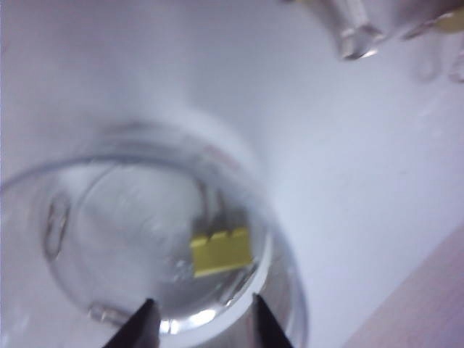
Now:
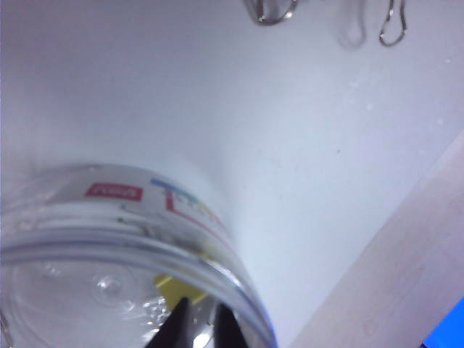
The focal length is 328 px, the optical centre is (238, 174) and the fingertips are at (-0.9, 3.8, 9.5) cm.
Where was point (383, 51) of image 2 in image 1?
[454, 87]
